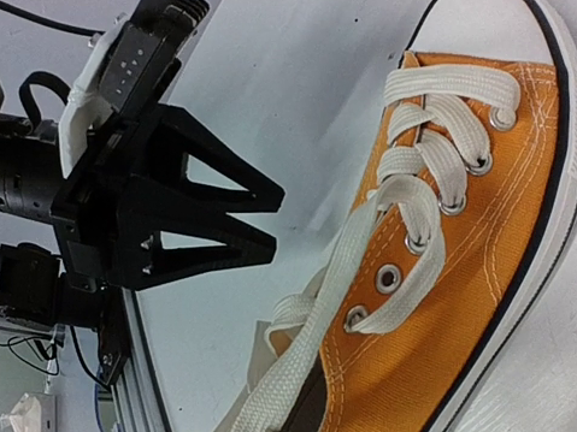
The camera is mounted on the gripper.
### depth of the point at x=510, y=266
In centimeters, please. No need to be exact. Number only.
12

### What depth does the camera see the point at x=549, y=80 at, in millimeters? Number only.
115

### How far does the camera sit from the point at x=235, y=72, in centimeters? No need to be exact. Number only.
38

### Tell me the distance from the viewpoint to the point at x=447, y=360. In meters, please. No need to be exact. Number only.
0.12

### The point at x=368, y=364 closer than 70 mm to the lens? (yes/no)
No

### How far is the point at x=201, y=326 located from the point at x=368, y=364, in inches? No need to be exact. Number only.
8

